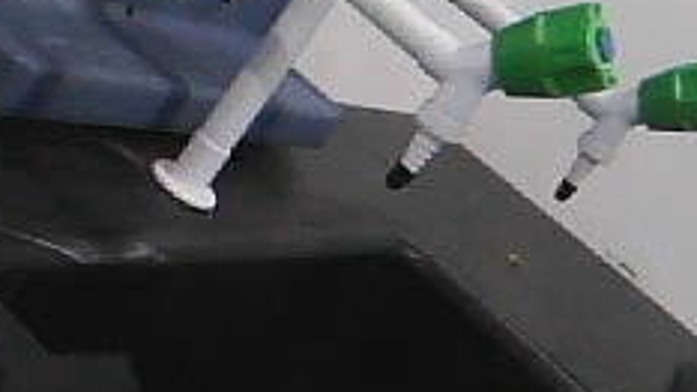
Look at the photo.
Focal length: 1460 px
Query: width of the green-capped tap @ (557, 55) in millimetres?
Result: 56 mm
